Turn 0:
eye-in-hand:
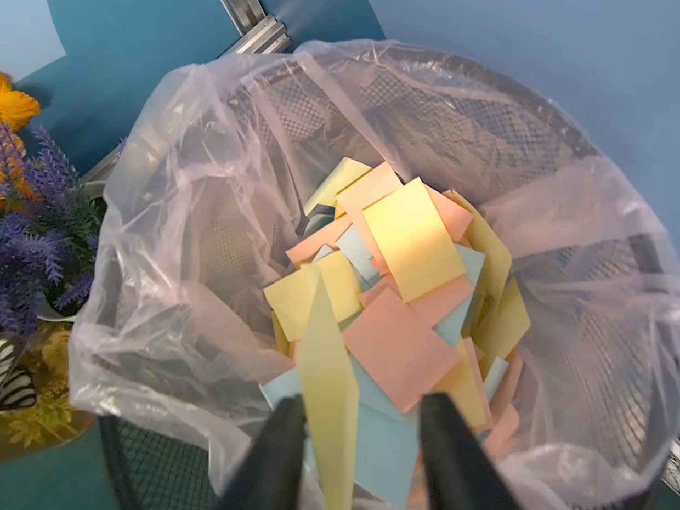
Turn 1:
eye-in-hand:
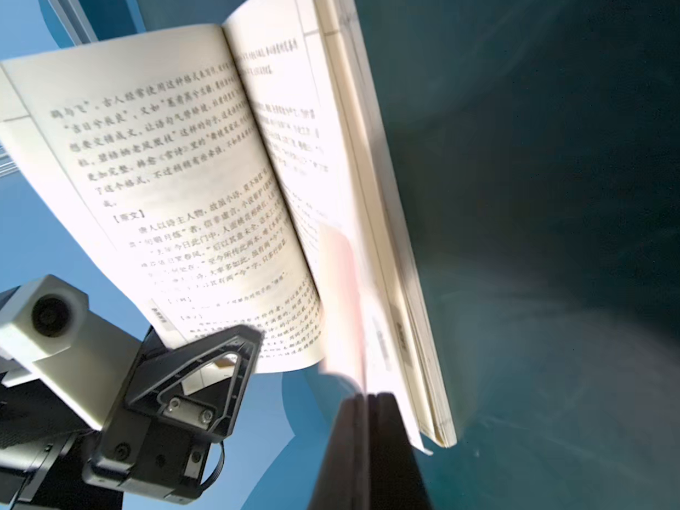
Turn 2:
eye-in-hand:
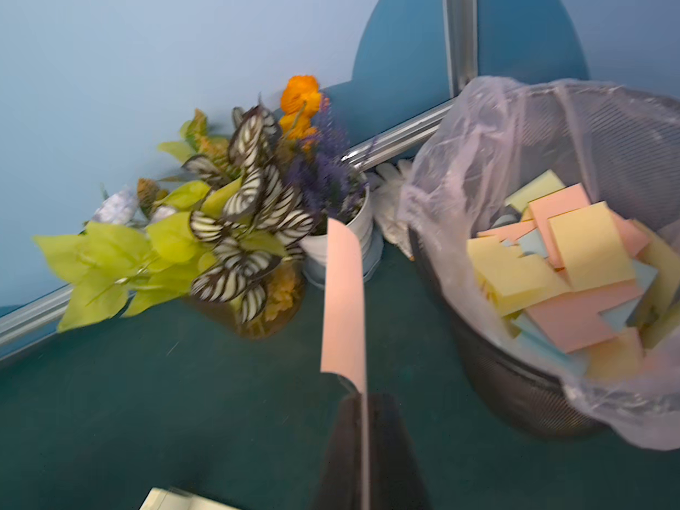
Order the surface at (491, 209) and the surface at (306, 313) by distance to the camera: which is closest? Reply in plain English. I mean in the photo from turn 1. The nearer one is the surface at (491, 209).
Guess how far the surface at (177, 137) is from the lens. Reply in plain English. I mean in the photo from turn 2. That's 526 mm.
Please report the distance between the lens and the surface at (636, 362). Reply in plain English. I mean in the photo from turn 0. Roughly 137 mm from the viewpoint.
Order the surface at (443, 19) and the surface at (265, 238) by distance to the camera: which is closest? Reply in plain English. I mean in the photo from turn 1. The surface at (443, 19), by the look of it.
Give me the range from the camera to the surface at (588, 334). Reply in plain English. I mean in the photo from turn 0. Roughly 169 mm.
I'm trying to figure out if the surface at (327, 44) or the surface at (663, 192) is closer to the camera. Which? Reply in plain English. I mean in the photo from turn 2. Pretty sure it's the surface at (663, 192).
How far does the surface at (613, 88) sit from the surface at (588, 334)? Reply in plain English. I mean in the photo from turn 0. That's roughly 109 mm.
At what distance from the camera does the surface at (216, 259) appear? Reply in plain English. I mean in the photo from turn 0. Somewhere near 221 mm.
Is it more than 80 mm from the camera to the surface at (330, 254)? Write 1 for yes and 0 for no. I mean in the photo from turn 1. 1
